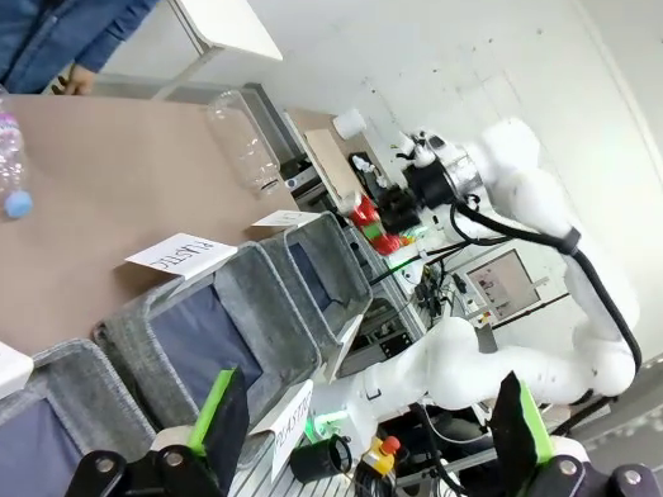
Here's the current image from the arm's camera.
- What's the length of the vector from the point at 226,114 to the point at 406,80? [m] Leave out the unit.
= 2.44
- What's the length of the vector from the point at 454,127 to the point at 650,17? [m] Leave out the unit.
= 1.62
- What's the length of the vector from the point at 380,96 to the point at 36,496? [m] Leave out the unit.
= 3.33
- What is the distance between the camera and the point at 454,127? [m] Leave out the unit.
= 3.16
